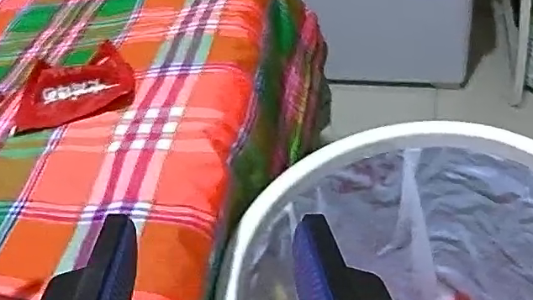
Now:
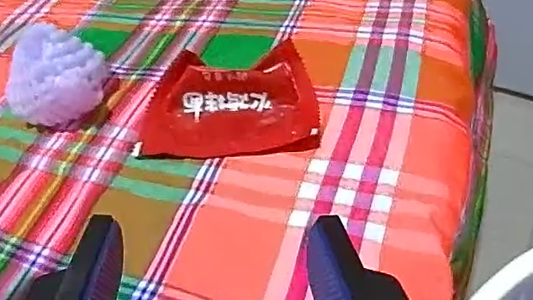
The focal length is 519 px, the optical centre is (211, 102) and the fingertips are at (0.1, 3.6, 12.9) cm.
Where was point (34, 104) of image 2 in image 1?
out of view
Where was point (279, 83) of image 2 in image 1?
[105, 70]
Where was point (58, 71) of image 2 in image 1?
out of view
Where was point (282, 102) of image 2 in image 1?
[109, 83]
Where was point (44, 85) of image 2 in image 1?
out of view
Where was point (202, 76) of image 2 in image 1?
[51, 75]
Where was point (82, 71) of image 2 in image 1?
out of view
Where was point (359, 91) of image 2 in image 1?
[164, 66]
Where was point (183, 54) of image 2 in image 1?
[39, 64]
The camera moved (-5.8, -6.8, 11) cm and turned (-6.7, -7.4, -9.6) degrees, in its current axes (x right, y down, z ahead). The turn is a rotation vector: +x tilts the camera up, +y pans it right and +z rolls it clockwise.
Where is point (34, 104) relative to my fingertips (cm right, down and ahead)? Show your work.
Same point in image 1: out of view, so can't triangulate
Depth by eye ≈ 28.3 cm
Right of the camera ≈ -10.1 cm
Down from the camera ≈ 0.1 cm
From the fingertips = (right, down, depth) - fingertips = (-10.1, 0.1, 28.3) - (0.1, 3.6, 12.9) = (-10.2, -3.5, 15.4) cm
Is that point where the fingertips would close? no
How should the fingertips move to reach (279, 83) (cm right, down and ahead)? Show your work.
Same point in image 1: (105, 70)
Lens distortion: small
With the camera's turn undone = (105, 70) rotated by (6.7, 7.4, 9.6) degrees = (184, -2)
Parallax in x = 184 - 279 = -95 px
Pixels from centre = 184 - 211 = -27 px
Depth = (focal length · move right - pixels from centre · move ahead) / parallax = (519 · (-5.8) - (-27) · 11) / (-95) = (-3010.2 - (-297)) / (-95) = -2713.2 / (-95) = 28.6 cm
Right of the camera = (x - centre x) · depth / focal length = (279 - 211) · 28.6 / 519 = 3.7 cm
Down from the camera = (y - centre y) · depth / focal length = (83 - 102) · 28.6 / 519 = -1.0 cm
From the fingertips = (right, down, depth) - fingertips = (3.7, -1.0, 28.6) - (0.1, 3.6, 12.9) = (3.6, -4.6, 15.7) cm
Is that point where the fingertips would close? no
